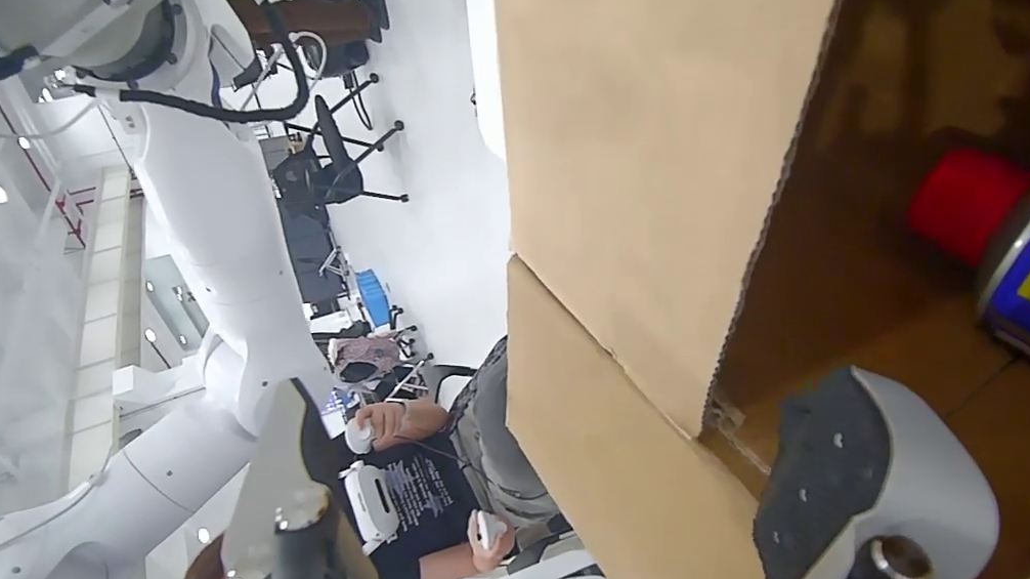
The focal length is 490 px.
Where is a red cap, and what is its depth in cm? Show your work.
Position in the image: (968, 196)
Edge pixels: (936, 244), (996, 156)
Span in pixels = sqrt((996 - 936)**2 + (244 - 156)**2) = 107 px
True span ~ 3.2 cm
Depth = focal length * true span / span in pixels = 490 * 3.2 / 107 = 14.7 cm
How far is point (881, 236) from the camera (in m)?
0.19
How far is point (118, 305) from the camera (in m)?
4.95
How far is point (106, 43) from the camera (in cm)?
20.6
